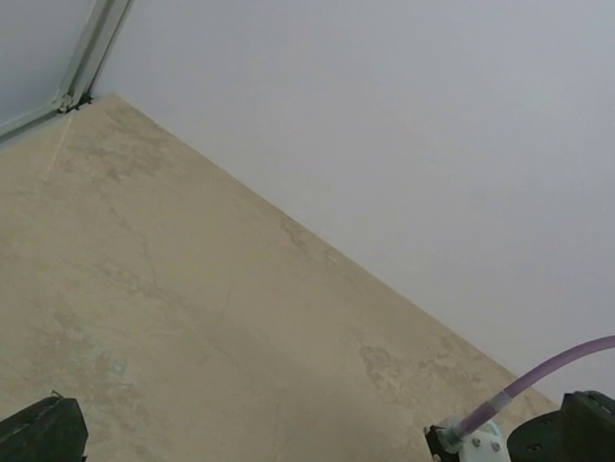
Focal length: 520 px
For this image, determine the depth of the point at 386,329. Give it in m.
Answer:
0.694 m
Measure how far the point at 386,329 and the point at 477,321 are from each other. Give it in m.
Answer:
0.181 m
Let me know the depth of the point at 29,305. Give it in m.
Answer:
0.409 m
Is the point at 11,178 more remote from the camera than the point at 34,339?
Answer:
Yes
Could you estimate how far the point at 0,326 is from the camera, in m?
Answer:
0.382 m
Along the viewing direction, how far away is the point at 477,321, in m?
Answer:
0.788 m
